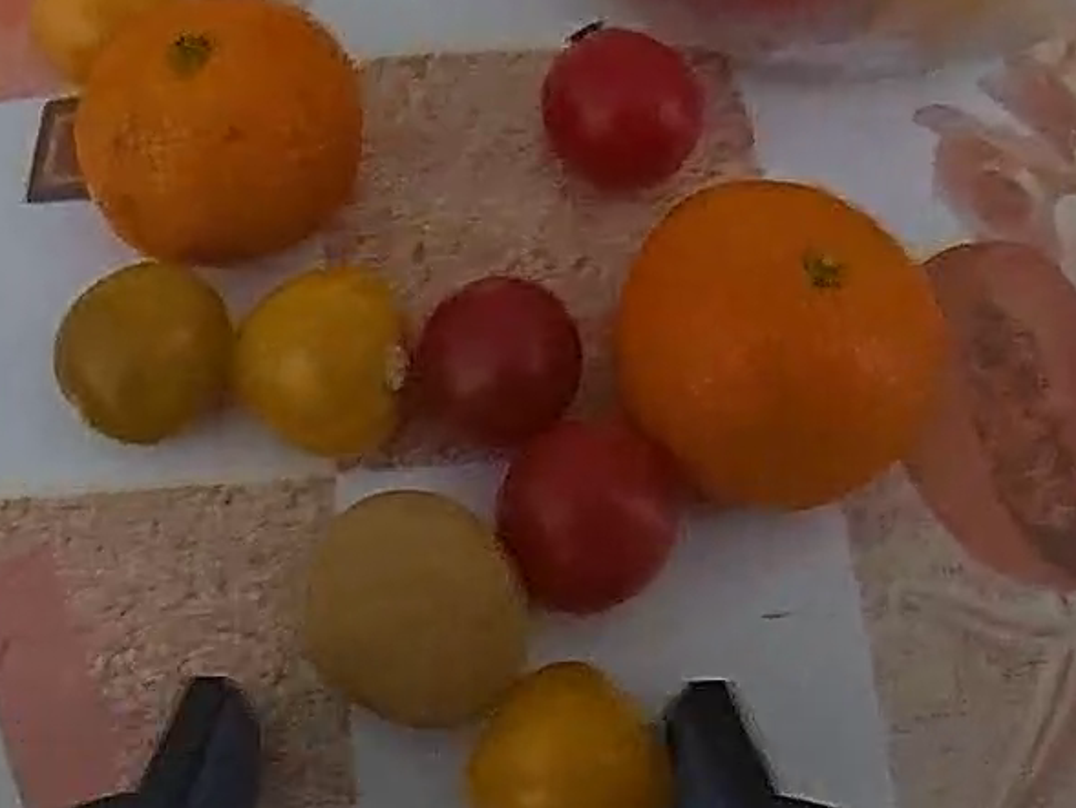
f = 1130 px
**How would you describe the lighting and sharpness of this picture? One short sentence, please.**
The picture is dim and somewhat soft, with little fine detail.

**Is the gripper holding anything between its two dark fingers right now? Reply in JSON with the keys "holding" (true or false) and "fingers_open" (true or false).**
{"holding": false, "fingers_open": true}

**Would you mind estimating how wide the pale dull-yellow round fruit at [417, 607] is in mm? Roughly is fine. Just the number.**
23

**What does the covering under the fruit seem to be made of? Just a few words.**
Printed plastic or cloth

